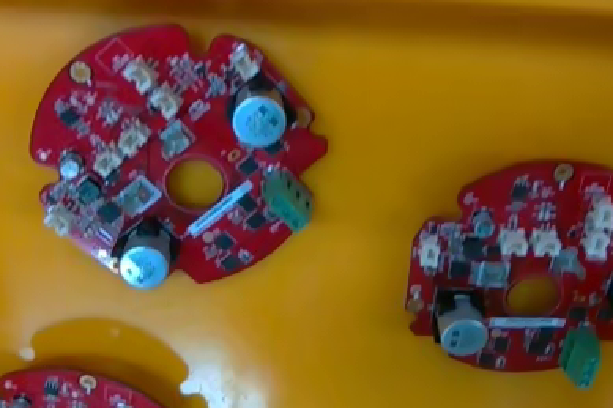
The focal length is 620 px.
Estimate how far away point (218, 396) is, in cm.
24.6
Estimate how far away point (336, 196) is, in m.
0.216
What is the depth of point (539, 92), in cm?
20.4
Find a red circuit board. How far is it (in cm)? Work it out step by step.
Position in the image: (92, 107)
Opposite edges: (32, 135), (306, 167)
Size in the image = √((306 - 32)² + (167 - 135)²) = 276 px
Physical size ≈ 8.8 cm
Depth = focal length × physical size / size in the image = 620 × 8.8 / 276 = 19.8 cm
